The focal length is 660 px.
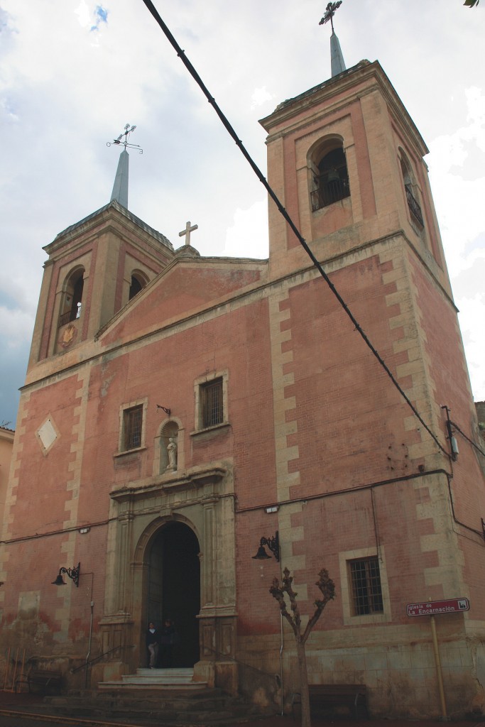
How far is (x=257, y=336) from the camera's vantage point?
17.3 metres

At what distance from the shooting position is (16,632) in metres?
18.8

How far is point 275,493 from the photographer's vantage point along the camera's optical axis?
1519 centimetres

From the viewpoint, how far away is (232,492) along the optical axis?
1588 cm

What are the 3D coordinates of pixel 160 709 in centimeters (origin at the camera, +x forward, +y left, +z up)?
(1275, 159, -668)

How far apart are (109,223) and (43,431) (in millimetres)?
7872

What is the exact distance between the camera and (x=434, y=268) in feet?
59.4

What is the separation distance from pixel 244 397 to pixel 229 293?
11.2 feet

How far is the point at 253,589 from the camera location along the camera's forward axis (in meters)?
14.7

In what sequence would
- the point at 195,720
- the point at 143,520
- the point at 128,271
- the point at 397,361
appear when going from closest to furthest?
the point at 195,720, the point at 397,361, the point at 143,520, the point at 128,271

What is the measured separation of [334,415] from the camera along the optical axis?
1497 cm

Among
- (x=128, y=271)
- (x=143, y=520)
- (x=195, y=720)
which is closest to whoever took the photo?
(x=195, y=720)

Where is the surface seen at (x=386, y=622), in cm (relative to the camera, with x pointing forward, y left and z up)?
(1266, -276, -496)

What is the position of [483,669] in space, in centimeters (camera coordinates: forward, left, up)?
(1188, -432, -550)

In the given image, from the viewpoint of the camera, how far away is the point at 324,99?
64.1 feet

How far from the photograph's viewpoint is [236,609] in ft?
48.4

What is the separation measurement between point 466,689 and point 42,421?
1534 centimetres

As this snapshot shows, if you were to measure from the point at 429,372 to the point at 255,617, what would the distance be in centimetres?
658

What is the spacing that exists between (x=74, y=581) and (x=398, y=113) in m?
16.4

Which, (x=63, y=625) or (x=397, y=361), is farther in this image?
(x=63, y=625)

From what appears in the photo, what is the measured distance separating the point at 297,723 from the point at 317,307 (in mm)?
9154

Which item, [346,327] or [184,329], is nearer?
[346,327]
